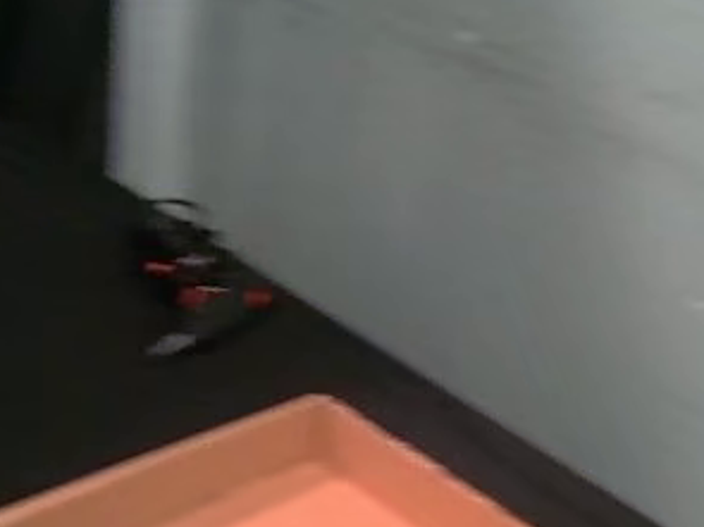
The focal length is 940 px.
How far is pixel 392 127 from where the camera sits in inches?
40.18

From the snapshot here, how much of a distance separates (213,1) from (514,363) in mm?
586

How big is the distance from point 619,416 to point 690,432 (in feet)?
0.246

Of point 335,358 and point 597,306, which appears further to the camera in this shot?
point 597,306

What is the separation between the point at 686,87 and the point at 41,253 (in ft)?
1.715

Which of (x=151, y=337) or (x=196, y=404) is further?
(x=151, y=337)

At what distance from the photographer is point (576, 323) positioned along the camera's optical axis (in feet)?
2.902

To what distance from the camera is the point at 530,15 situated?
879 mm

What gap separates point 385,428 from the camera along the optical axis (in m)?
0.585

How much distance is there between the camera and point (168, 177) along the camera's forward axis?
131.6 centimetres

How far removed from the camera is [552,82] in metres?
0.870

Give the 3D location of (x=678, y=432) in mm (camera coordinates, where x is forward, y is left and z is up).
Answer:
(820, -298, -154)

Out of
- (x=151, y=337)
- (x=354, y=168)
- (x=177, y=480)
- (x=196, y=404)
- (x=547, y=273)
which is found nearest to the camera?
(x=177, y=480)

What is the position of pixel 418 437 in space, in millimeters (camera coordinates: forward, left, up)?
(582, -42, -109)

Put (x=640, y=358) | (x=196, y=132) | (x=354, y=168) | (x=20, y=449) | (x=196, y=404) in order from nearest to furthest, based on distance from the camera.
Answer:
(x=20, y=449) → (x=196, y=404) → (x=640, y=358) → (x=354, y=168) → (x=196, y=132)

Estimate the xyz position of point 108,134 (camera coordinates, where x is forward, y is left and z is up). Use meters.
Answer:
(1.165, 0.277, 0.146)

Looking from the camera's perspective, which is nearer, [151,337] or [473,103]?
[151,337]

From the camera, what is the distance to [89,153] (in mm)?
1158

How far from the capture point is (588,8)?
32.84 inches

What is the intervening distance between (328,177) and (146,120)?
300mm

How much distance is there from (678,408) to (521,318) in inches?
7.34

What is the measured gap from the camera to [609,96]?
830mm

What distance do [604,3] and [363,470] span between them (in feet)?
1.667
